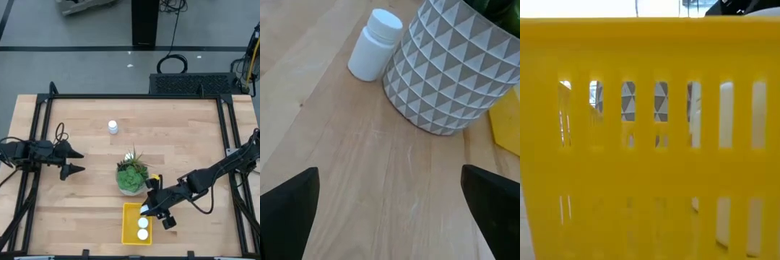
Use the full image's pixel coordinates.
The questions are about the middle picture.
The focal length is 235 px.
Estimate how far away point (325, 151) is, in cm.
19.8
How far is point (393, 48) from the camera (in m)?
0.252
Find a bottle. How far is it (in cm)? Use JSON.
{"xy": [373, 44], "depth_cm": 24.2}
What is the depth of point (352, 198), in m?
0.183
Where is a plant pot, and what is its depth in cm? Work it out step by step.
Pixel: (460, 72)
Opposite edges: (428, 131), (488, 20)
Size in the image = sqrt((488 - 428)^2 + (131 - 20)^2) = 126 px
Actual size: about 12.4 cm
Depth = focal length * actual size / size in the image = 235 * 12.4 / 126 = 23.1 cm
